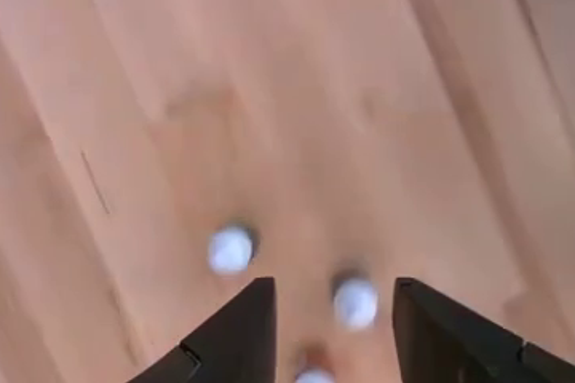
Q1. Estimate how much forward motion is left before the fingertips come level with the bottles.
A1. Roughly 85 mm.

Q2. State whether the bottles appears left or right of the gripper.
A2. Right.

